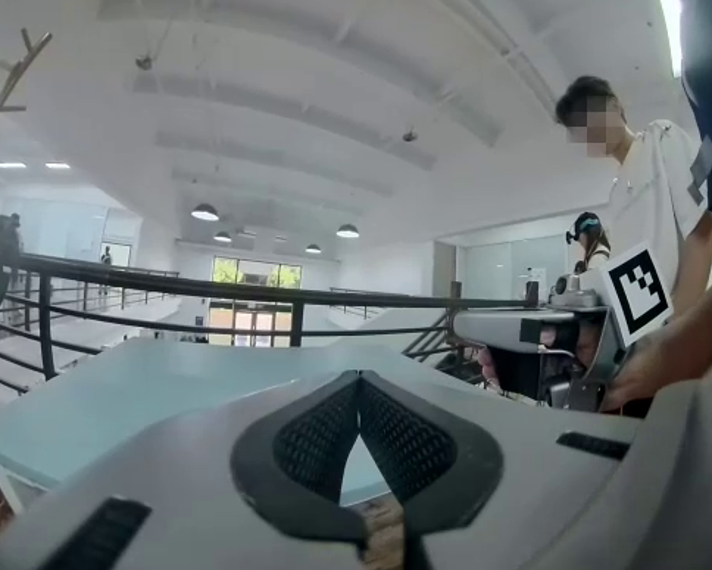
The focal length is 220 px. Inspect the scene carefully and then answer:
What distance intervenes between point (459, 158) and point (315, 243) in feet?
17.395

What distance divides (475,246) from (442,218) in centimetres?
187.7

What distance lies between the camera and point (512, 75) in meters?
1.760

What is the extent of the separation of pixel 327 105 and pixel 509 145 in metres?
3.249

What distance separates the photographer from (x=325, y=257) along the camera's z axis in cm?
758.7

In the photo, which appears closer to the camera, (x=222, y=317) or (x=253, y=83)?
(x=253, y=83)

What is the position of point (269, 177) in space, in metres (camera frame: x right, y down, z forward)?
(-2.220, -2.705, 5.044)

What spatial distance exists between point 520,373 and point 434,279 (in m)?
5.240

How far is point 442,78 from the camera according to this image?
2.198 meters

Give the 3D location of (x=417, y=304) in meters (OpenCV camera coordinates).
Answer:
(0.457, 0.149, 1.641)

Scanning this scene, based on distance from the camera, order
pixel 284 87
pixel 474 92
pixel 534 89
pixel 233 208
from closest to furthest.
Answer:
pixel 534 89 → pixel 474 92 → pixel 284 87 → pixel 233 208

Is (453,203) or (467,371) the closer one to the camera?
(467,371)

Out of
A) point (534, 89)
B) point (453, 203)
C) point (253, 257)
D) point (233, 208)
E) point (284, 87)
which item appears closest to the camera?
point (534, 89)

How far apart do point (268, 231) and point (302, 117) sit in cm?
449.0

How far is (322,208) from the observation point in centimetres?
638.3

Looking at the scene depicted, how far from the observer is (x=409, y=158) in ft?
13.770

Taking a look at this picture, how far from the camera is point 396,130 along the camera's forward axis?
11.647 ft

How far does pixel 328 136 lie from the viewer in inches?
150.20

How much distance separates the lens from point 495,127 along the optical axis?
2877 millimetres

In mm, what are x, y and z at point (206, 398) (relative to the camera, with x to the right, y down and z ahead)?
(-395, 313, 508)

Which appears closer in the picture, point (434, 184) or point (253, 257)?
point (434, 184)

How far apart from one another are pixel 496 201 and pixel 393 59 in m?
2.725

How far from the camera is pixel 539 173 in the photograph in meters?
2.535
